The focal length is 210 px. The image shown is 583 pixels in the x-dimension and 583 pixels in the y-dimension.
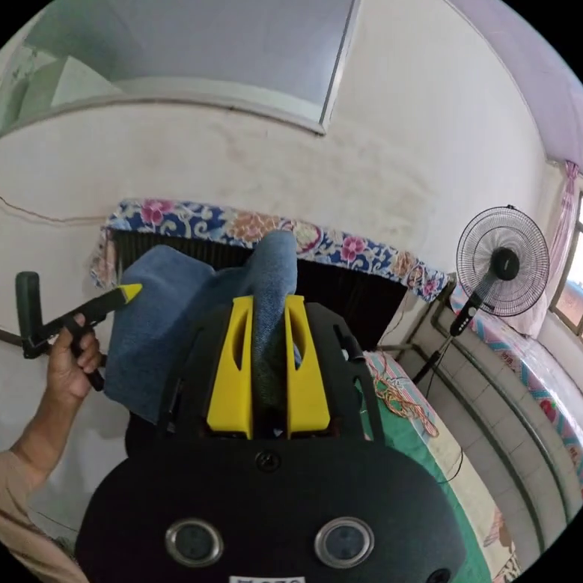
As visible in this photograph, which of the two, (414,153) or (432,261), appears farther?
(432,261)

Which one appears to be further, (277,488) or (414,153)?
(414,153)

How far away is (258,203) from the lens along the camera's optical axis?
0.812 meters

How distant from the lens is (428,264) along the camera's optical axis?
123.5 cm

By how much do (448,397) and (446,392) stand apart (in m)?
0.037

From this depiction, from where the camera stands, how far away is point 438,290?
1.274 metres

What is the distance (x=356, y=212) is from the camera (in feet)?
3.131

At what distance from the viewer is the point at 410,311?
4.691 ft

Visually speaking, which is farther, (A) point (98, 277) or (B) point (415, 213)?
(B) point (415, 213)

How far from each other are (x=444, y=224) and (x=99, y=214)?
189.7 cm

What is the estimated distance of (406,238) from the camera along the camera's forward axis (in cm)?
110.4

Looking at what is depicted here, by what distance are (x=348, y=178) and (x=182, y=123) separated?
73.2 cm

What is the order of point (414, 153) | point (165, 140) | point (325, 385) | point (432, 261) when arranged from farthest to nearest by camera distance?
1. point (432, 261)
2. point (414, 153)
3. point (165, 140)
4. point (325, 385)

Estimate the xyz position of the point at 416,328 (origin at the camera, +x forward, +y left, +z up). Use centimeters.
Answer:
(155.7, -103.1, -29.1)

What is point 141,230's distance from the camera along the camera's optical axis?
0.637 m

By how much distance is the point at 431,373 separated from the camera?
4.237ft

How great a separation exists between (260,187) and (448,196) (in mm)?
1194

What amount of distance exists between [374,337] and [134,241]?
4.465ft

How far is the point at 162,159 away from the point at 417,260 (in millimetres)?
1326

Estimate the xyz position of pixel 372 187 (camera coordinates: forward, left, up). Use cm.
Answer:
(92.5, -39.6, 50.3)

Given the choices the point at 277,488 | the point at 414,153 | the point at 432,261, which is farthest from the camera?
the point at 432,261

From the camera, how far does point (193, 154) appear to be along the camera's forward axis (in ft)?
2.162

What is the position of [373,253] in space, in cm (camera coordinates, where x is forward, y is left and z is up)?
(95.8, -39.1, 18.3)
